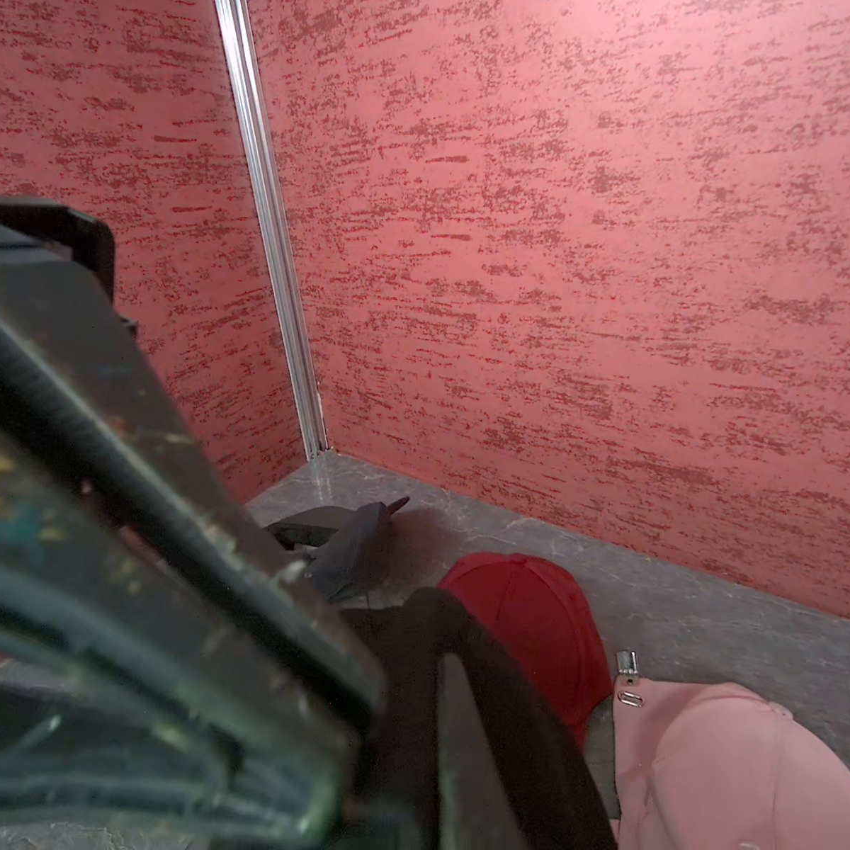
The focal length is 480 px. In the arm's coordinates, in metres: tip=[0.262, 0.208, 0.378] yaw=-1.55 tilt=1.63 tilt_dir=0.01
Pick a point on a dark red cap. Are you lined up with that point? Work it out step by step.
Dark red cap: pixel (523, 618)
Where the gripper would land if it went straight down: below the picture
Offset right in the picture ≈ 0.062 m
Offset up in the picture ≈ 0.268 m
Picture right, in the arm's axes = (cos(yaw), sin(yaw)) = (cos(-1.55), sin(-1.55)) = (0.021, -1.000)
Picture up, in the arm's axes = (-sin(yaw), cos(yaw)) = (1.000, 0.021)
Move = offset right × picture right + offset up × picture up = 0.062 × (0.021, -1.000) + 0.268 × (1.000, 0.021) = (0.269, -0.056) m
Target = tip + move = (0.262, 0.208) + (0.269, -0.056) = (0.531, 0.152) m
Distance to move = √(0.269² + (-0.056)²) = 0.275 m
Lined up (within 0.02 m)? 0.275 ≥ 0.02, so no
